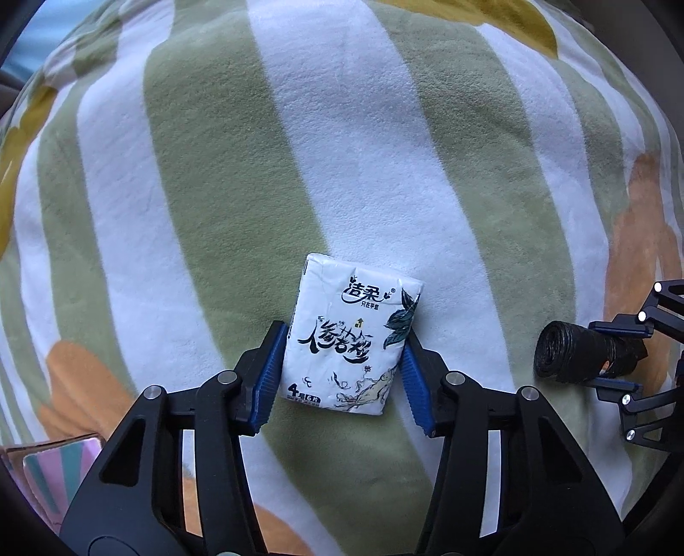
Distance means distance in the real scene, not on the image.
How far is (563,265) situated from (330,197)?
0.142m

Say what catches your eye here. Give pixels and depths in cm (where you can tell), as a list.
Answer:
- roll (573, 351)
- striped green-and-white blanket (205, 180): 11.6 cm
- white tissue pack (353, 334): 9.8 cm

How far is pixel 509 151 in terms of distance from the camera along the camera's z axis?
11.6 centimetres

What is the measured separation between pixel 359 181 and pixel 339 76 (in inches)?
2.43

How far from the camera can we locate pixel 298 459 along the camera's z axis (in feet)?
0.388

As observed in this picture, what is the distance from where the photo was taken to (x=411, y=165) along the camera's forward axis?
0.117m

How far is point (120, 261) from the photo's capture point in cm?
11.7

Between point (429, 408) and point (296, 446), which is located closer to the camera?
point (429, 408)

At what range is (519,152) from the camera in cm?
11.6

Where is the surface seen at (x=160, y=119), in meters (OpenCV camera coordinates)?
(-0.111, -0.090, 0.113)

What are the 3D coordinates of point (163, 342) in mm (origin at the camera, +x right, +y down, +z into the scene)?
(-98, 41, 116)

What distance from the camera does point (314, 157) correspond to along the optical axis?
0.382 ft

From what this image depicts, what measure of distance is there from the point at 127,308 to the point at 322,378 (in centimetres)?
12.3

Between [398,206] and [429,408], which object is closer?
[429,408]

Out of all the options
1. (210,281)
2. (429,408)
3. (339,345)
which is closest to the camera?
(429,408)

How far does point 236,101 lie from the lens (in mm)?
112

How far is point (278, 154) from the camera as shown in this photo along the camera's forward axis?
0.381 ft

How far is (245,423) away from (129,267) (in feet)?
0.381
